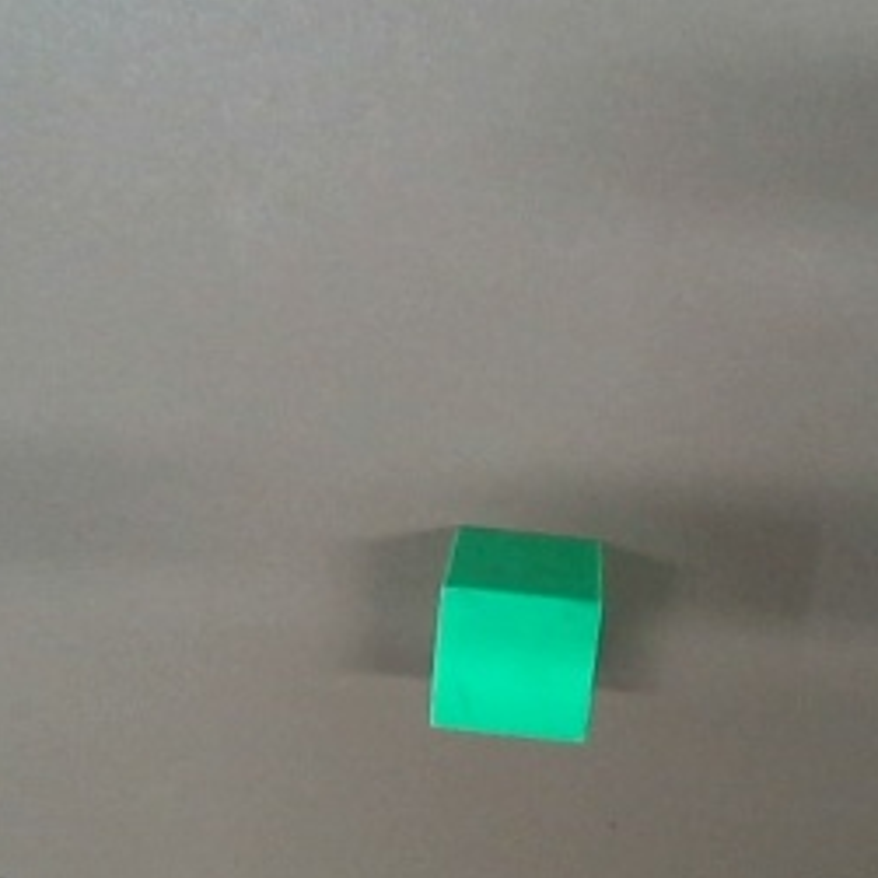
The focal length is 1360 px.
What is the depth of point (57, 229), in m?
0.28
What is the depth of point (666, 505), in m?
0.29
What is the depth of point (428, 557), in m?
0.30
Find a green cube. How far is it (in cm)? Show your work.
Location: (522, 592)
Edge pixels: (507, 732), (529, 534)
Size in pixels = √((529 - 507)² + (732 - 534)²) = 199 px
Physical size ≈ 4.2 cm
Distance from the camera = focal length · physical size / size in pixels = 1360 · 4.2 / 199 = 28.7 cm
